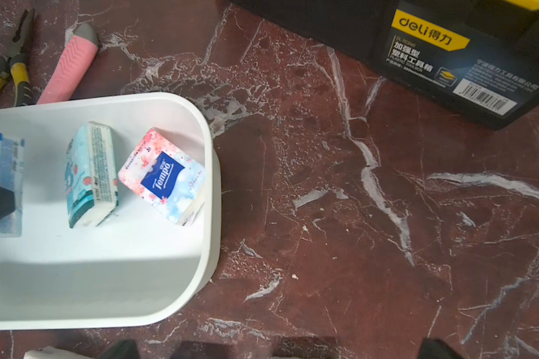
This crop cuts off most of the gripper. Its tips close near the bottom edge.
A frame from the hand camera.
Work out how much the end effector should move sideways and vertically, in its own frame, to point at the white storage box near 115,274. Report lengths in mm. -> 149 millimetres to the left, 101 millimetres down
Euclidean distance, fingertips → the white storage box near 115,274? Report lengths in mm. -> 231 millimetres
